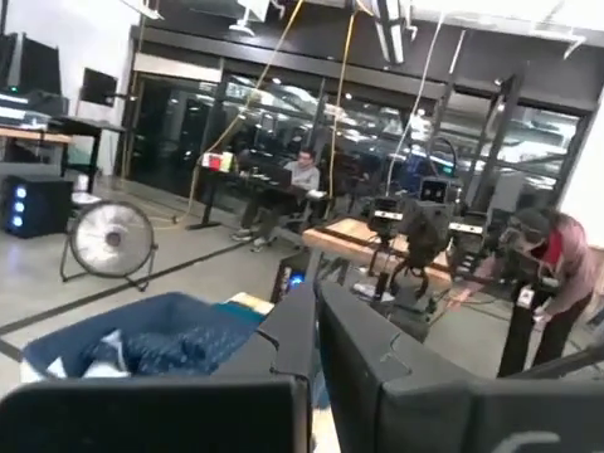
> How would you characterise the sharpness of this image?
Somewhat blurry and grainy.
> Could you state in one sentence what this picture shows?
The picture shows a robotics workspace seen from behind a dark gripper, with two people, a floor fan, desks and mechanical equipment in view.
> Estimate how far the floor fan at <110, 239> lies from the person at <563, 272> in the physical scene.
2.73 metres
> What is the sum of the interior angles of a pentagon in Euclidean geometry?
540 degrees.
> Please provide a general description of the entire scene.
The scene is an indoor workspace with a grey floor, large dark windows and cables hanging from above. One person sits at a desk with a laptop in the background, while another leans forward on the right near some dark mechanical equipment. A round fan stands on the floor to the left, and a blue bin with fabric-like contents lies in the foreground behind the dark gripper.
